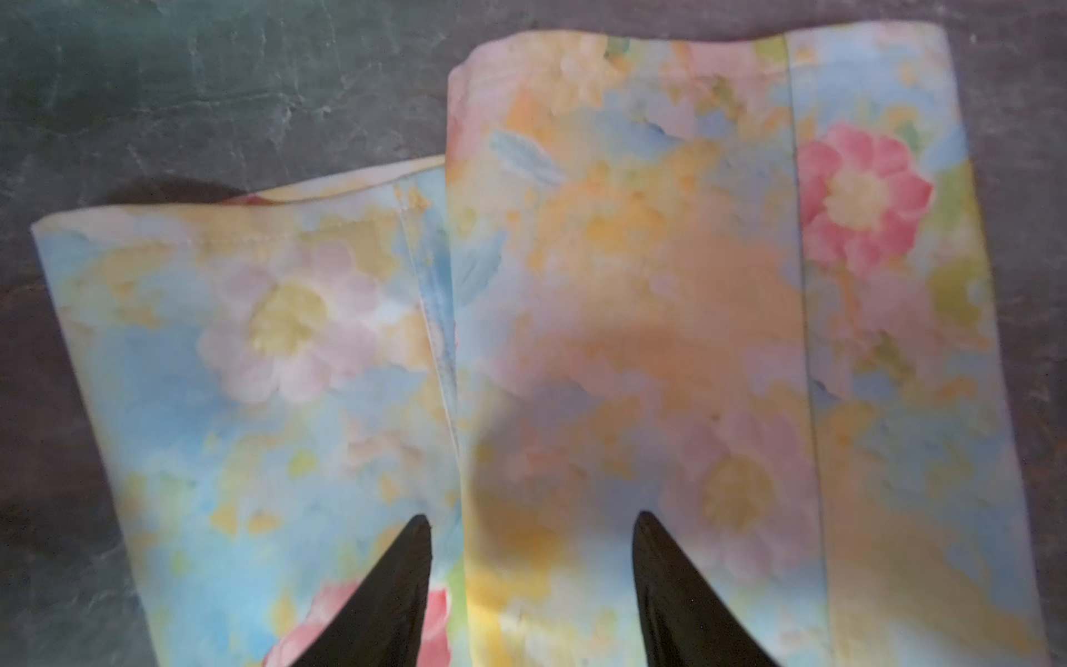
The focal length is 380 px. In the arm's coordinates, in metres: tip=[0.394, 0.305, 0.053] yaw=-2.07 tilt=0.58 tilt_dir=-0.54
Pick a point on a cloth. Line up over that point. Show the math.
Cloth: at (664, 309)
Where the gripper would land: (520, 501)
Error right in the image ≈ 0.047 m
Error up in the image ≈ 0.056 m
Image right, in the arm's axes = (cos(yaw), sin(yaw)) = (cos(-2.07), sin(-2.07)) = (-0.479, -0.878)
Image up, in the arm's axes = (-sin(yaw), cos(yaw)) = (0.878, -0.479)
Move = error right * image right + error up * image up = 0.047 * (-0.479, -0.878) + 0.056 * (0.878, -0.479) = (0.027, -0.068) m
New position = tip + move = (0.394, 0.305) + (0.027, -0.068) = (0.421, 0.237) m
Length of the move = sqrt(0.027^2 + (-0.068)^2) = 0.073 m
Already lined up (within 0.02 m)? 0.073 >= 0.02, so no
